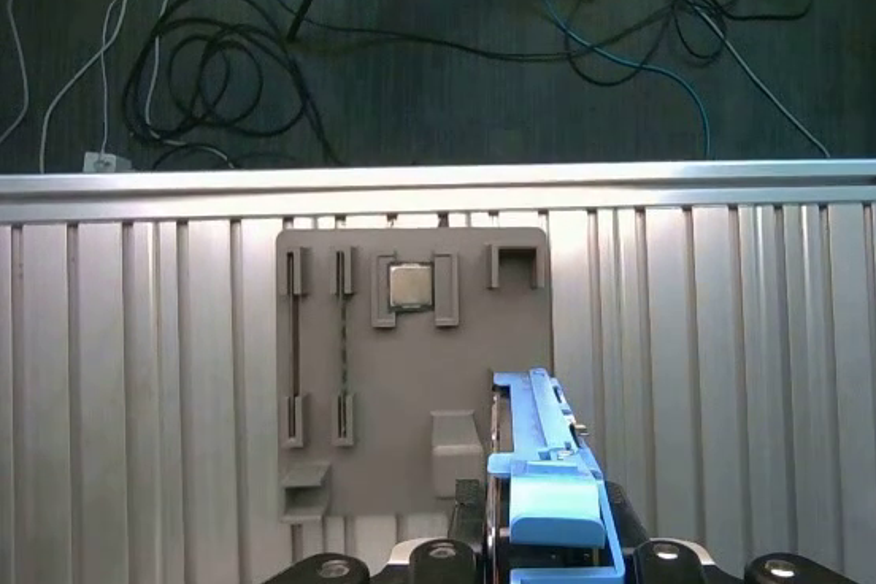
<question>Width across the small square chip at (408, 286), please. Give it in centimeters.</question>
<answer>Around 3.2 cm</answer>
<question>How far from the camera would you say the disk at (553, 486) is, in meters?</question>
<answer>Around 0.124 m</answer>
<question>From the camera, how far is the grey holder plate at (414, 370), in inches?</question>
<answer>Around 18.9 in</answer>
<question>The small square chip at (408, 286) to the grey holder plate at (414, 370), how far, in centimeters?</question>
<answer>Around 6.5 cm</answer>
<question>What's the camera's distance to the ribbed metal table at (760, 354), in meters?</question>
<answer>Around 0.518 m</answer>
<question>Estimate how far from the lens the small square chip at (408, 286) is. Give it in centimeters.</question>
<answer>Around 47.4 cm</answer>
